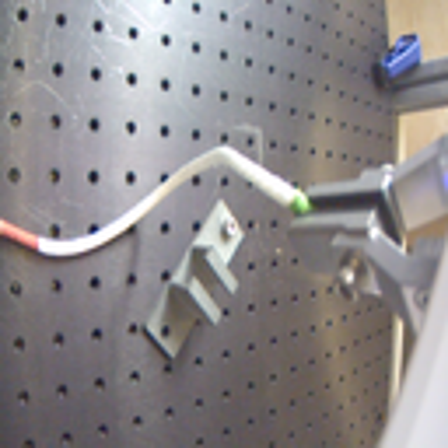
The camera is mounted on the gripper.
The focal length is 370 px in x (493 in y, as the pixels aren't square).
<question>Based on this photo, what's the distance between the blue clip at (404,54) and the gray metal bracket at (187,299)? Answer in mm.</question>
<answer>341 mm</answer>
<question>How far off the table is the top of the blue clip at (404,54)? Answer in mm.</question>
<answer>38 mm</answer>
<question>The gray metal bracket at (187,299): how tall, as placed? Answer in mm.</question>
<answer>30 mm</answer>
